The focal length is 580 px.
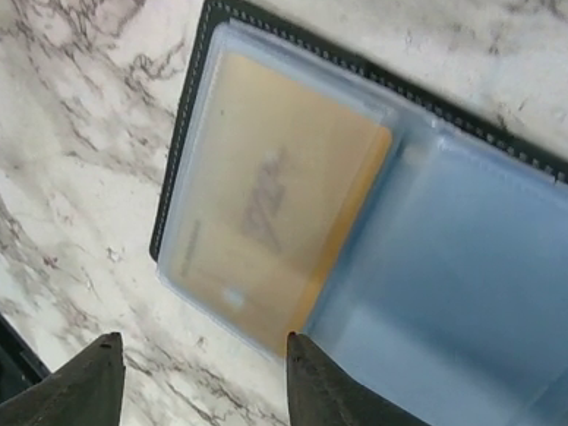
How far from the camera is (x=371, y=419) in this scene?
0.087m

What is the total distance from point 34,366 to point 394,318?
0.872 ft

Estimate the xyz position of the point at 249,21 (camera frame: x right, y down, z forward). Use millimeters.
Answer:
(-11, -56, 174)

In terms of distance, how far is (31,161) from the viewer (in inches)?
10.93

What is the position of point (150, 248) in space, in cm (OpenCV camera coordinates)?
(-5.4, 1.4, 22.8)

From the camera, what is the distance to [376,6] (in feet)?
0.521

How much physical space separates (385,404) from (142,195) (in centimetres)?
16.2

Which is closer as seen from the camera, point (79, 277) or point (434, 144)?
point (434, 144)

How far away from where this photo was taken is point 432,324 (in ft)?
0.521

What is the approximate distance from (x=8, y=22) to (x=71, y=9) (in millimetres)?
50

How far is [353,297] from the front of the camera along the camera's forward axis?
0.560 feet

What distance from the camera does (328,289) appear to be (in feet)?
0.571

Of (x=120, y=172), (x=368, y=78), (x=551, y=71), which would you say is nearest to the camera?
(x=551, y=71)

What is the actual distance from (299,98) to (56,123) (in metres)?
0.144

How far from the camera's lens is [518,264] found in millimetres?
143

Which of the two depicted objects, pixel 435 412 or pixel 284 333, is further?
pixel 284 333

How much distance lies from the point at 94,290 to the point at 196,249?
0.326 feet

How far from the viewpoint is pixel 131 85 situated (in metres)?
0.222

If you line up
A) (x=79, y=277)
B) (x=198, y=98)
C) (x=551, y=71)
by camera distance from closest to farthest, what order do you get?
(x=551, y=71) → (x=198, y=98) → (x=79, y=277)

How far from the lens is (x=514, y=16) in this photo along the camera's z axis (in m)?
0.141

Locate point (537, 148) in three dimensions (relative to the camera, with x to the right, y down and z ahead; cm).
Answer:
(5.9, -1.5, 14.3)

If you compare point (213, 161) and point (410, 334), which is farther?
point (213, 161)
